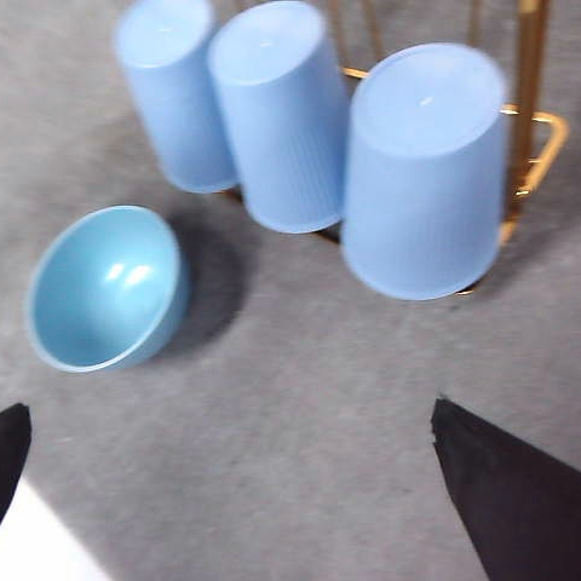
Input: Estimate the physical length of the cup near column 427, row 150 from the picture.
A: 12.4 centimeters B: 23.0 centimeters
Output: A
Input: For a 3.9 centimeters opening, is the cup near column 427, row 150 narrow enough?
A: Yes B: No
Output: B
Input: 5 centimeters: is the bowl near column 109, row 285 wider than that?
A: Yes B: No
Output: A
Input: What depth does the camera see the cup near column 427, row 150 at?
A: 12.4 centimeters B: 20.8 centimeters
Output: B
